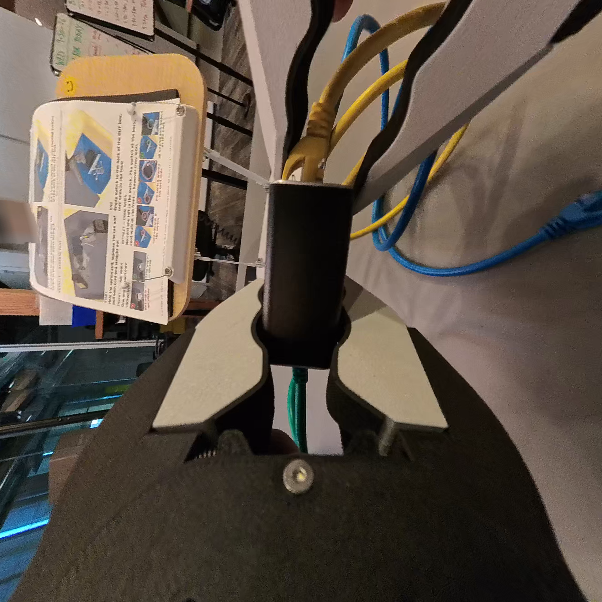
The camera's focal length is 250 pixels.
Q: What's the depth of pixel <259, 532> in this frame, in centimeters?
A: The camera is 4.2 cm from pixel <259, 532>.
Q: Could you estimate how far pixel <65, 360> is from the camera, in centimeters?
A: It's roughly 402.7 cm from the lens.
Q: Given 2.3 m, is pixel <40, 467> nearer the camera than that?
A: nope
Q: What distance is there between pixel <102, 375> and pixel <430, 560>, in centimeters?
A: Approximately 556.2 cm.
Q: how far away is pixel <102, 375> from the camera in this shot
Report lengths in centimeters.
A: Around 428.6 cm.
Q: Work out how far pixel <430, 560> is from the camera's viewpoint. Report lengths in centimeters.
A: It's 3.9 cm away.
